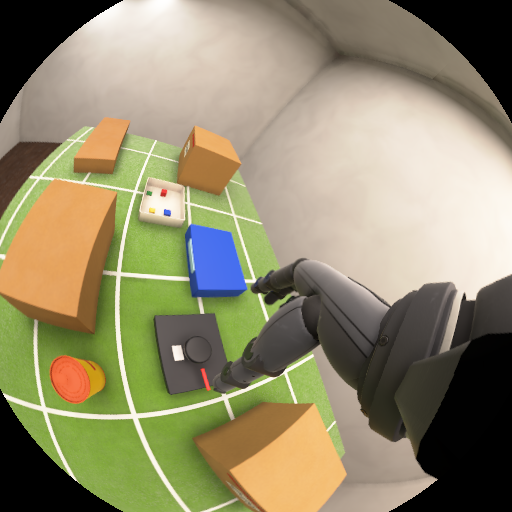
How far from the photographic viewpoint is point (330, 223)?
44.34 inches

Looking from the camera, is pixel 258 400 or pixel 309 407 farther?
pixel 258 400

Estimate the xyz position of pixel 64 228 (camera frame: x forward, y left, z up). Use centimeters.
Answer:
(15.7, 31.6, 4.5)

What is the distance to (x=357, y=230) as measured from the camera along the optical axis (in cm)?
96.9

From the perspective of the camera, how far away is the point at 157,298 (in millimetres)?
339

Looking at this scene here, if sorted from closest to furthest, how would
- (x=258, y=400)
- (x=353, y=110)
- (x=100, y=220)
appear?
(x=100, y=220), (x=258, y=400), (x=353, y=110)

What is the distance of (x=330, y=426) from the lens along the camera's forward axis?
13.86 inches

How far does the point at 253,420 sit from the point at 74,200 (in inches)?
21.73

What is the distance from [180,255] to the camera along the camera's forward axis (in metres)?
0.442

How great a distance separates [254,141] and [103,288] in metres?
2.344

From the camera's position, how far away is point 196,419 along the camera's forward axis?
224mm

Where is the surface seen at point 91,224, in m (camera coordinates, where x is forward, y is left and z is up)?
(0.199, 0.281, 0.054)

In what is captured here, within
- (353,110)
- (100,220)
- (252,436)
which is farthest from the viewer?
(353,110)

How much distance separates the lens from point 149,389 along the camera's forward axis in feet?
0.706

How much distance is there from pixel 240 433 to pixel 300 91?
8.776 feet

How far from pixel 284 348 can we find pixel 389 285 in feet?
3.380

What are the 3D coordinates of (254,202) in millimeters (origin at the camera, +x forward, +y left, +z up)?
(1814, 16, 577)

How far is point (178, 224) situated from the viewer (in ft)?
1.554

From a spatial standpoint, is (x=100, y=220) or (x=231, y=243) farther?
(x=231, y=243)

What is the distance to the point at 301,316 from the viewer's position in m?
0.080

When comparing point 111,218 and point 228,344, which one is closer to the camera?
point 111,218

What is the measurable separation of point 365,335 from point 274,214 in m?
1.575

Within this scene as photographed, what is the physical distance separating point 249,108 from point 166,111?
3.149 ft
